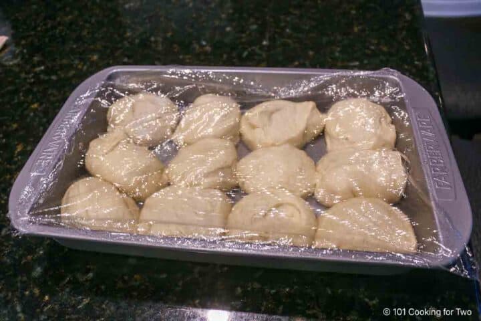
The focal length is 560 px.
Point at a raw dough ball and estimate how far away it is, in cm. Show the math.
Position in the image: (366, 227)
Edges: (318, 223), (413, 231)
Size in pixels = sqrt((413 - 318)^2 + (231 - 223)^2) = 95 px
Real size: about 7.7 cm
Distance from the camera = focal length * real size / size in pixels = 560 * 7.7 / 95 = 45.4 cm
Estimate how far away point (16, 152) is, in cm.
59.7
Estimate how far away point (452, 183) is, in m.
0.466
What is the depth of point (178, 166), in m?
0.522
